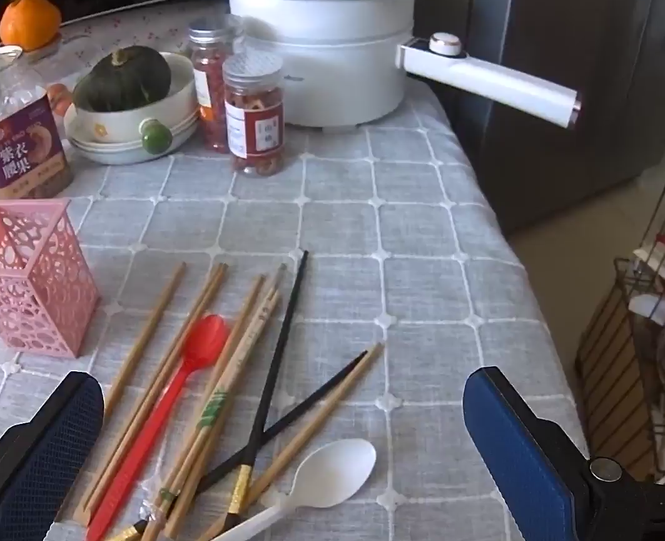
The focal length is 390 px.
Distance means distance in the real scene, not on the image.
How far is point (235, 211) away from point (268, 184)?
Answer: 5.0 cm
Q: distance between point (620, 124) and point (64, 273)?
Answer: 104.3 cm
From the camera, how far is point (268, 184)?
Answer: 46.3 cm
Estimate the distance between the camera and point (64, 273).
Answer: 29.2 cm
Between point (58, 486) and point (233, 84), what's the distance?
Answer: 38.7 cm
Need depth of point (233, 84) from the camera.
Answer: 39.4 cm
What's the difference between how far point (620, 124) is and how far point (235, 211) is from the camera?
Answer: 39.8 cm
